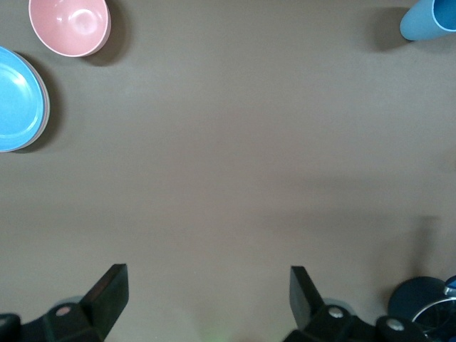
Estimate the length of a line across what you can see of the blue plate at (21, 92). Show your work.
True size ≈ 16.2 cm
Edge pixels: (22, 60), (22, 146)
Size in the image = 146 - 60 = 86 px
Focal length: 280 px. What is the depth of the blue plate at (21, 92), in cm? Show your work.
Depth = focal length · true size / size in the image = 280 · 16.2 / 86 = 52.7 cm
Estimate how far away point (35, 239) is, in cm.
61.6
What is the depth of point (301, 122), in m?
0.556
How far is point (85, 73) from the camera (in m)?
0.542
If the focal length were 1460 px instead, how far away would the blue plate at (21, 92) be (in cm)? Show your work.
Depth = focal length · true size / size in the image = 1460 · 16.2 / 86 = 275.0 cm
